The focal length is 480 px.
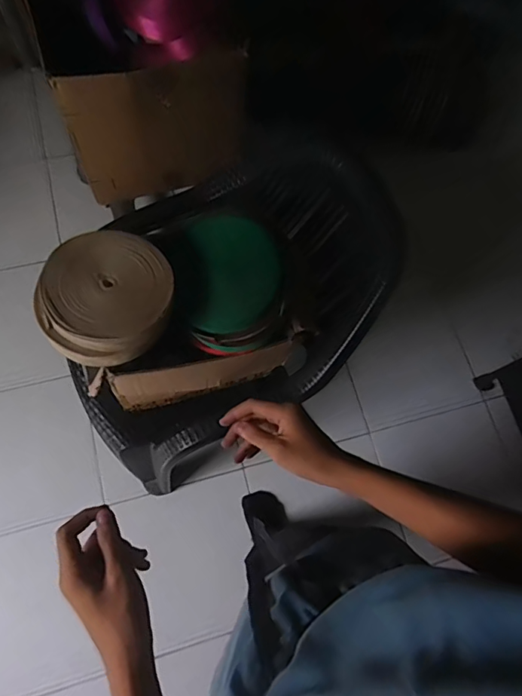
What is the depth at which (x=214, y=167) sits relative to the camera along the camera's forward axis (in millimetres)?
1079

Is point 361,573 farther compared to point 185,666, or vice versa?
point 185,666

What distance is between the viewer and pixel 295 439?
0.49m

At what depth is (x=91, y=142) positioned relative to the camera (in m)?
0.94

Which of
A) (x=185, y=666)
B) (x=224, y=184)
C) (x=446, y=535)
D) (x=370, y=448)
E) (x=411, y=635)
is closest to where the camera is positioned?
(x=411, y=635)

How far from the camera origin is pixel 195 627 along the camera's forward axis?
1.32 meters

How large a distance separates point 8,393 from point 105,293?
0.81 meters

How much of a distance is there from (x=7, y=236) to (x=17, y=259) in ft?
0.43

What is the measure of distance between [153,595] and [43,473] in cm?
45.9

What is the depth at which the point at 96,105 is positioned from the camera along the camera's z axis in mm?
856

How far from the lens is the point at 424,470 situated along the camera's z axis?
4.837 ft

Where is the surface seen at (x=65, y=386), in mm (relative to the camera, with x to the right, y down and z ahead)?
(-565, 111, 1394)

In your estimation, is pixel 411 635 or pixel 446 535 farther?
pixel 446 535

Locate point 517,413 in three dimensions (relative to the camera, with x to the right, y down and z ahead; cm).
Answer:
(73.6, 18.8, 137.1)

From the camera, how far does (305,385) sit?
100.6cm

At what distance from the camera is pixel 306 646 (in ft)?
1.27

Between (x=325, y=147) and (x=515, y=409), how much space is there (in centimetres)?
93.7

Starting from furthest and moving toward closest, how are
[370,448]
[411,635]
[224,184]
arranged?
1. [370,448]
2. [224,184]
3. [411,635]

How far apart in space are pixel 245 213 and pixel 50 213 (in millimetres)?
910

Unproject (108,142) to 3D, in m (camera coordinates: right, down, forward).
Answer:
(-0.299, -0.401, 0.948)

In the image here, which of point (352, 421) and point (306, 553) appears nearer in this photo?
point (306, 553)

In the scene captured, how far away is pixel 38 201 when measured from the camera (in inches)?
68.09

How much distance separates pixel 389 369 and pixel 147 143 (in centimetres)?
97.3
